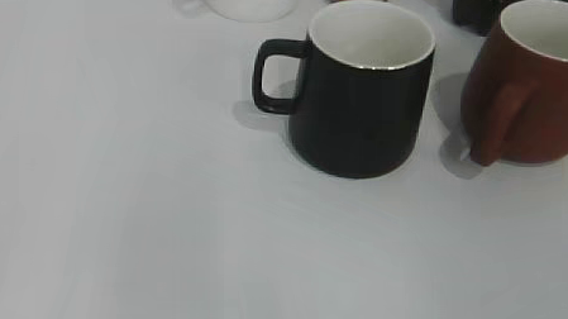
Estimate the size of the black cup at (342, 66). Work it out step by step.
True size: about 11.6 cm
Endpoints: (322, 170), (356, 0)
Size in the image = sqrt((356 - 322)^2 + (170 - 0)^2) = 173 px
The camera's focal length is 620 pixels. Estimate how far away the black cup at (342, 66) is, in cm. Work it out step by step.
Distance from the camera = focal length * true size / size in the image = 620 * 11.6 / 173 = 41.6 cm
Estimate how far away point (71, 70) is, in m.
0.502
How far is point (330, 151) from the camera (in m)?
0.411
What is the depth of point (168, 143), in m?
0.444
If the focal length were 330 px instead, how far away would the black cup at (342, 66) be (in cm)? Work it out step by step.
Distance from the camera = focal length * true size / size in the image = 330 * 11.6 / 173 = 22.1 cm
